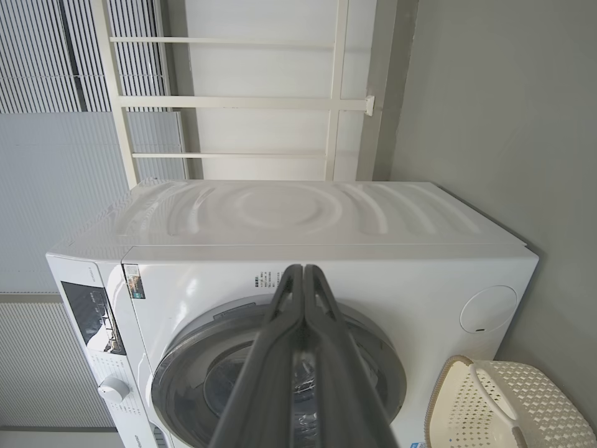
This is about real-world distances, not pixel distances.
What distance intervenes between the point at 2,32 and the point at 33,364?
1.660 metres

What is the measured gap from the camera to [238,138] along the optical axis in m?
1.249

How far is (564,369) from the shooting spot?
0.479 meters

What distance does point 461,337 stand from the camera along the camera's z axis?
553 mm

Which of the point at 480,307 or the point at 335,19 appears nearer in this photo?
the point at 480,307

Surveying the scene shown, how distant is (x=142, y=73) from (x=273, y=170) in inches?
23.52

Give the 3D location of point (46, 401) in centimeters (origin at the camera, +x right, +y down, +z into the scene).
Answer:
(-152.6, 108.0, 177.9)

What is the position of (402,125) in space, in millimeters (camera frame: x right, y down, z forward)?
(382, -362, 1124)

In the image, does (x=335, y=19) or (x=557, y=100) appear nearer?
(x=557, y=100)

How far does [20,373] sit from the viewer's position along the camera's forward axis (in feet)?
5.461

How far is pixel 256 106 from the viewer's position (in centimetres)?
117.1

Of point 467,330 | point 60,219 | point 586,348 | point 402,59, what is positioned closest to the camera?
point 586,348

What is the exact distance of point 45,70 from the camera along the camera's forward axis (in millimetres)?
1070

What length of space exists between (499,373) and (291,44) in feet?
3.738

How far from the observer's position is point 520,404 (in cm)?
40.0

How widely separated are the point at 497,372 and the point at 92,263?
621mm

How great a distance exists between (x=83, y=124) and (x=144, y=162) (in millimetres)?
278

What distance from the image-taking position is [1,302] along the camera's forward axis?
1.456m

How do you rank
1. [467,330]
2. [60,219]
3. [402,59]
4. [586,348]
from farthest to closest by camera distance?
[60,219] → [402,59] → [467,330] → [586,348]

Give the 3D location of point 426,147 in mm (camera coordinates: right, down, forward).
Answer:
(396, -236, 947)

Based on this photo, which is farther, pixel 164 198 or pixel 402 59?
pixel 402 59

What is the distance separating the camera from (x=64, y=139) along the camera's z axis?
46.21 inches

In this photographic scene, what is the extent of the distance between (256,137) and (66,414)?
6.818ft
